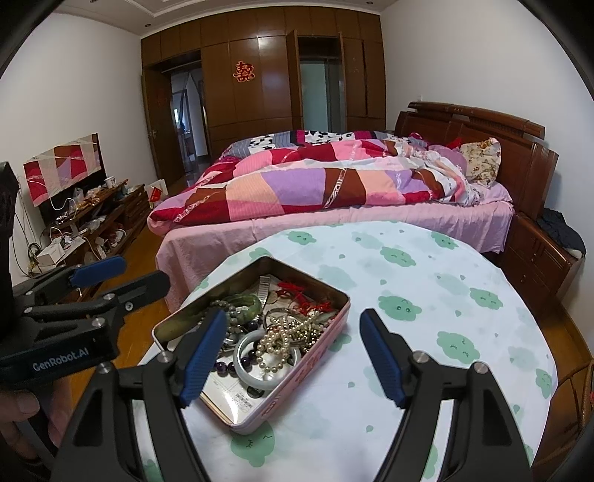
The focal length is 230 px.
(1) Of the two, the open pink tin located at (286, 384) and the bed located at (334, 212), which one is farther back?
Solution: the bed
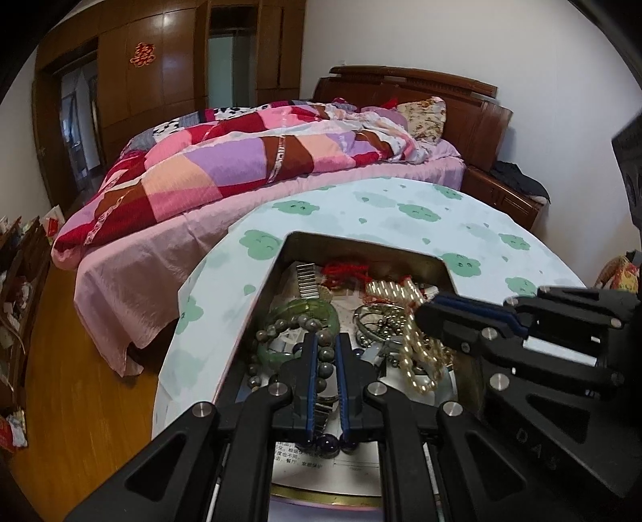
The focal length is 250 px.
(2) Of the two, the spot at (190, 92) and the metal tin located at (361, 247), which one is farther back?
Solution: the spot at (190, 92)
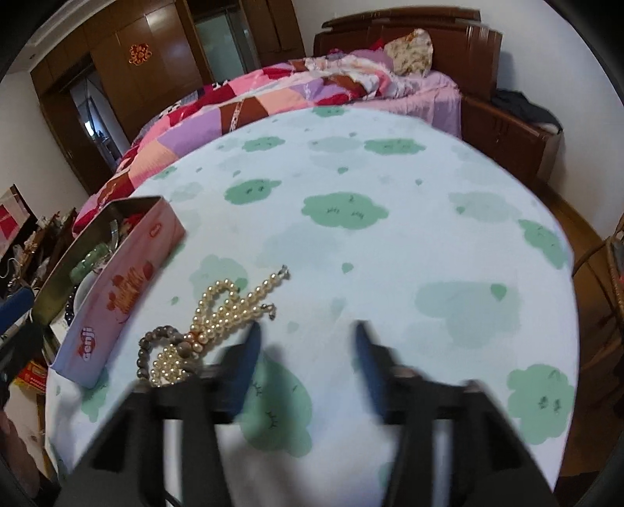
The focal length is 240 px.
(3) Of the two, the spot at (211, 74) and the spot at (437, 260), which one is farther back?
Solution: the spot at (211, 74)
